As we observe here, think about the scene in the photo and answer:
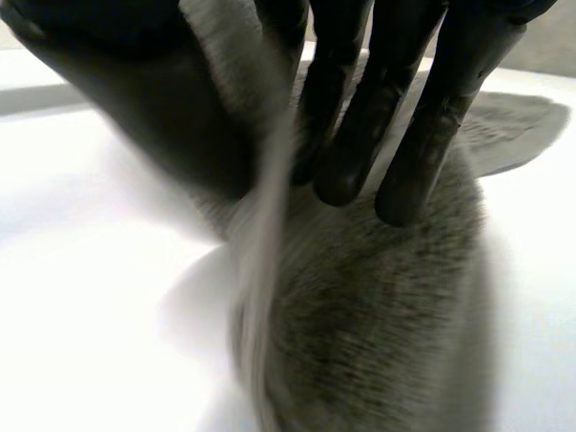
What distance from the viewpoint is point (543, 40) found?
0.55 metres

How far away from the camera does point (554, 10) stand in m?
0.53

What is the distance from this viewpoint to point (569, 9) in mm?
522

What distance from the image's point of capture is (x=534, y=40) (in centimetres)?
55.8
